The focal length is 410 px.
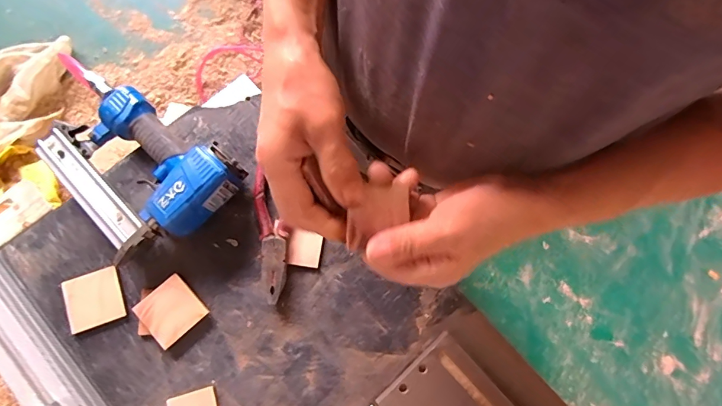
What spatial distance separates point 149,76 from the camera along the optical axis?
1.43m

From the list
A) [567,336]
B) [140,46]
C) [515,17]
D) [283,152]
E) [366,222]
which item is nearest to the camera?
[515,17]

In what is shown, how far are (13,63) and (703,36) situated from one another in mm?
1777

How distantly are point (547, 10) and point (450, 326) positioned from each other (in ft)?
1.21

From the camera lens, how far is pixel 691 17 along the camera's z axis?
19.0 centimetres

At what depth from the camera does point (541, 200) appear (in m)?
0.30

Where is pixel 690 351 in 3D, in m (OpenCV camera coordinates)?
(1.015, 0.458, 1.266)

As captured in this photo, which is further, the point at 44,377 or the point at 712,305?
the point at 712,305

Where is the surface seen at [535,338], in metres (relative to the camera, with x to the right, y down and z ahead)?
(0.539, 0.418, 1.271)

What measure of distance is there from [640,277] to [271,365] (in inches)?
51.44

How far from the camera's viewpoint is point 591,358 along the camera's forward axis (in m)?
1.26

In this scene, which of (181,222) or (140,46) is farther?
(140,46)

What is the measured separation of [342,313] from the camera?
0.49 m

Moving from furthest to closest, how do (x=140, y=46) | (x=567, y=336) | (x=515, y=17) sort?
(x=140, y=46), (x=567, y=336), (x=515, y=17)

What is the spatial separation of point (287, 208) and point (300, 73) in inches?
3.70

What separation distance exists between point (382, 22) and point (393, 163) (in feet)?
0.48

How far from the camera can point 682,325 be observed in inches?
50.47

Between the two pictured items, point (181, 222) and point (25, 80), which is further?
point (25, 80)

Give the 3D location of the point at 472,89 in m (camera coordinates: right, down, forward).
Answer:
(0.071, -0.073, 0.263)

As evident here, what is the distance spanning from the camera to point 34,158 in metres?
1.25

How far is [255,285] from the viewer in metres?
0.49

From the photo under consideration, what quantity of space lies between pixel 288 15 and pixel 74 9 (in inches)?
64.76

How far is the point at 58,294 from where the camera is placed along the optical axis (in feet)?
1.55
